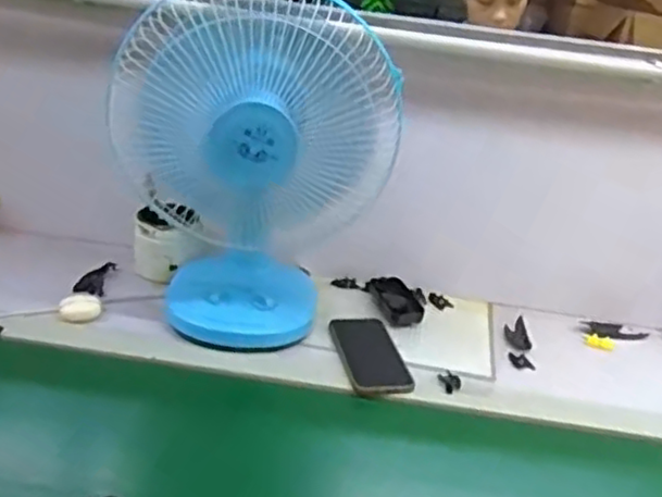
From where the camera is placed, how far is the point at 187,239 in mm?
1052

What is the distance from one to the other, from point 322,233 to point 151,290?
269 millimetres

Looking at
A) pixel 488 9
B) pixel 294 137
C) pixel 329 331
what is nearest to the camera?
pixel 294 137

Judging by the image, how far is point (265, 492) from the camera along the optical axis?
89.3 cm

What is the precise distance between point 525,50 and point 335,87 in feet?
1.048

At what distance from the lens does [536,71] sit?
97.9 centimetres

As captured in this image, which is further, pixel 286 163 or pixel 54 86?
pixel 54 86

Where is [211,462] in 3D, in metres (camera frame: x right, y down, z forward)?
(-0.146, 0.261, 0.902)

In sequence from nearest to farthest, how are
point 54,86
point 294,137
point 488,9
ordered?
point 294,137, point 54,86, point 488,9

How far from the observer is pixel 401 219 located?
1091mm

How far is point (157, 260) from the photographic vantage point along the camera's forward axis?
3.463 ft

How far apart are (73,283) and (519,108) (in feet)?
2.235

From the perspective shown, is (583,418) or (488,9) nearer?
(583,418)

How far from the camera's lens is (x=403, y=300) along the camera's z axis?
1.069 meters

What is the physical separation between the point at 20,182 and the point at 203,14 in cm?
84.6

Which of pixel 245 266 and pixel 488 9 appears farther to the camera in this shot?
pixel 488 9

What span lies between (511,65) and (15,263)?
761 mm

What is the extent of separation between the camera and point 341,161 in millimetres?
846

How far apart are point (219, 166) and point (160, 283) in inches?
11.23

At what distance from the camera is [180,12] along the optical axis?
2.508 ft

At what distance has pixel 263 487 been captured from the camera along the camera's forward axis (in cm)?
89.4

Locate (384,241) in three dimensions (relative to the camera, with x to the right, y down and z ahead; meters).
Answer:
(0.081, -0.010, 1.108)

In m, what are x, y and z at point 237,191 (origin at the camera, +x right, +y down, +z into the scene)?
(-0.113, -0.069, 0.886)
